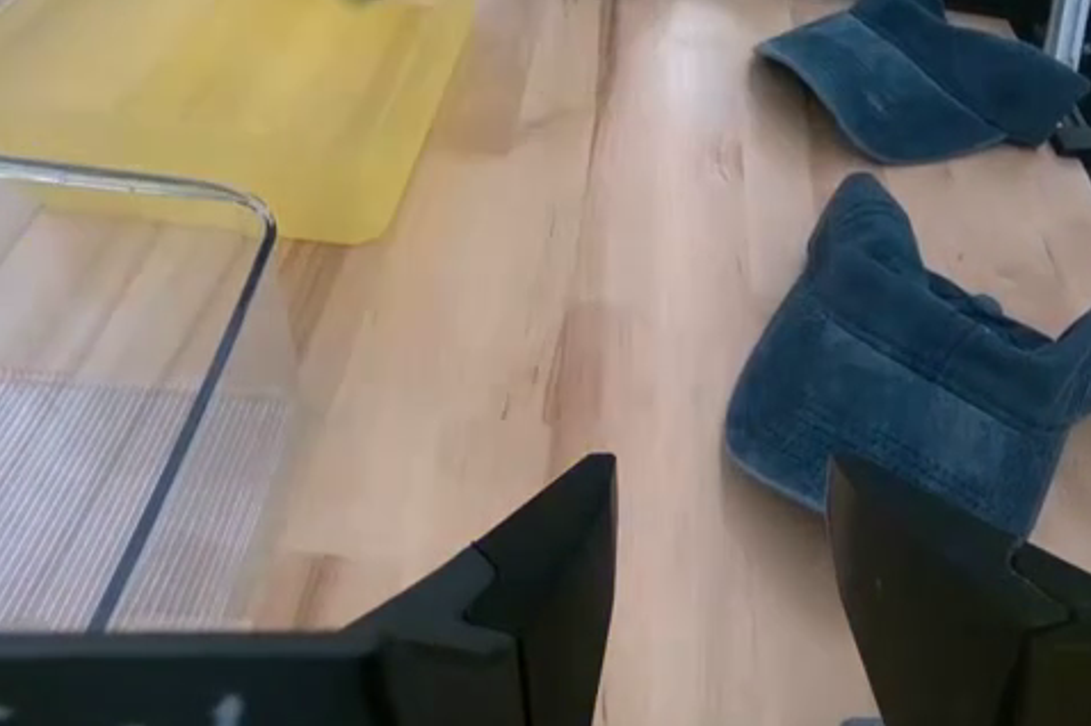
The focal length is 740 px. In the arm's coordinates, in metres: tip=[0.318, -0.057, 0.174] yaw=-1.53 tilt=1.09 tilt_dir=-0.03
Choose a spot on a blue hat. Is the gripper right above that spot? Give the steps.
Blue hat: at (934, 90)
Spot straight below the gripper: below the image
Gap right in the image ≈ 0.180 m
Gap up in the image ≈ 0.382 m
Image right, in the arm's axes = (cos(yaw), sin(yaw)) = (cos(-1.53), sin(-1.53)) = (0.041, -0.999)
Image up, in the arm's axes = (-sin(yaw), cos(yaw)) = (0.999, 0.041)
Move = gap right * image right + gap up * image up = 0.180 * (0.041, -0.999) + 0.382 * (0.999, 0.041) = (0.389, -0.164) m
New position = tip + move = (0.318, -0.057) + (0.389, -0.164) = (0.707, -0.221) m
Distance to move = sqrt(0.389^2 + (-0.164)^2) = 0.422 m
Lined up (within 0.02 m)? 0.422 >= 0.02, so no
